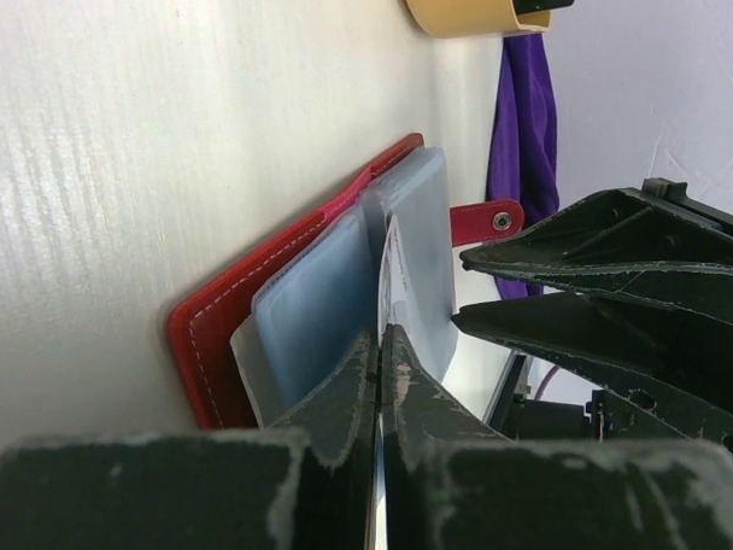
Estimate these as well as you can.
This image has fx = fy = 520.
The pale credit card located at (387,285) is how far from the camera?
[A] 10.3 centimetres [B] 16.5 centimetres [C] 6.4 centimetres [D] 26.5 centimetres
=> [B]
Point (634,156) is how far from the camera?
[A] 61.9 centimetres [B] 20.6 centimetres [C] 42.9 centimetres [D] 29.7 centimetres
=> [A]
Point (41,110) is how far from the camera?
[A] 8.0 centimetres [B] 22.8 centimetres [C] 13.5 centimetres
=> [A]
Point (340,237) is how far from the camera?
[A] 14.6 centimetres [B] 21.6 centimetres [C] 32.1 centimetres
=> [A]
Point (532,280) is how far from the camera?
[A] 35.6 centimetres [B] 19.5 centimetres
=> [B]
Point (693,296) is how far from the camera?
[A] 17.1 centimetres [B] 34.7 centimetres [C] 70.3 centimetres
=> [A]
